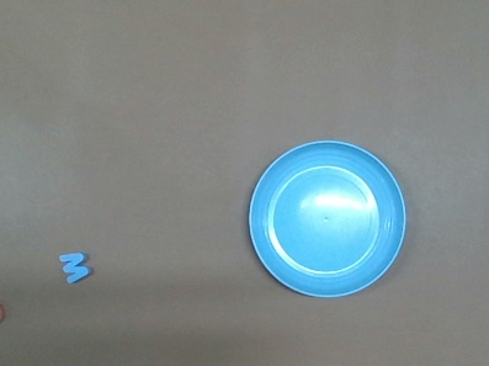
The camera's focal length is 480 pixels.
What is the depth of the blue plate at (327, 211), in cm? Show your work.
Actual size ≈ 19.8 cm
Opposite edges: (249, 218), (405, 218)
Size in the image = 405 - 249 = 156 px
Distance from the camera = focal length × actual size / size in the image = 480 × 19.8 / 156 = 60.9 cm
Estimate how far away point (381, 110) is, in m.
0.621
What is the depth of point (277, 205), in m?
0.619
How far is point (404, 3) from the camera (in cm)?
61.6
